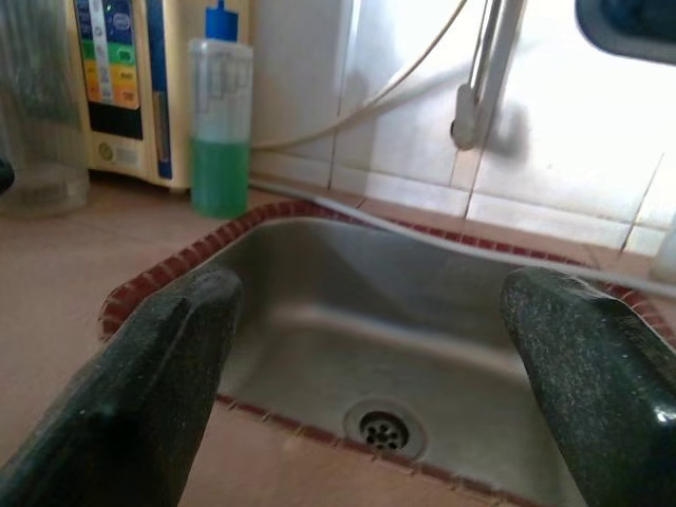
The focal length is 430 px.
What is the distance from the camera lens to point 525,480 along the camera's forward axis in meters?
0.390

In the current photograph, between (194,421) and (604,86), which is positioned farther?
(604,86)

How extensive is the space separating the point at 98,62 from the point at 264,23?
218mm

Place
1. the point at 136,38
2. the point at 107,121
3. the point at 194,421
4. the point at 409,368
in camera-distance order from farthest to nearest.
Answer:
the point at 409,368 > the point at 107,121 > the point at 136,38 > the point at 194,421

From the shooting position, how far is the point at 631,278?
1.407ft

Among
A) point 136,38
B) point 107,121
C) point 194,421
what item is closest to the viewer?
point 194,421

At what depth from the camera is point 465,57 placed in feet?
1.613

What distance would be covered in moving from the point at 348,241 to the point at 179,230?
0.201m

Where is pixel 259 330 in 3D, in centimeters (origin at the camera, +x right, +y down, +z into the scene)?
(-9.7, 9.5, 51.2)

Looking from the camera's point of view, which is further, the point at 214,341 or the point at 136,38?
the point at 136,38

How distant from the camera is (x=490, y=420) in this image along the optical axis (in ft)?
1.481

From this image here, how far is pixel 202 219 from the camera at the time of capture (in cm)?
45.0

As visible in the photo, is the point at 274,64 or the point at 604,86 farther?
the point at 274,64

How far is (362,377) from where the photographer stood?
49.6 cm

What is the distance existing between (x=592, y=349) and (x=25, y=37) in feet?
1.485

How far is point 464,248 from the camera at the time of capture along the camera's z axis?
1.577 ft

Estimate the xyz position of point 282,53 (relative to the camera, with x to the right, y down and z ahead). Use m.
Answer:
(-0.075, -0.262, 0.555)

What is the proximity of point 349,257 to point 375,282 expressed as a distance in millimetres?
46

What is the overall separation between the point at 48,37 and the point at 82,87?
0.221 feet

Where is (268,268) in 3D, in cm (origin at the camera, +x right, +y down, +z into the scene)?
(-8.5, 2.1, 50.9)

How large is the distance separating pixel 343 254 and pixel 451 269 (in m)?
0.133

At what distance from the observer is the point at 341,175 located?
0.590 metres

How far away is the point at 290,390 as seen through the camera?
0.467 m
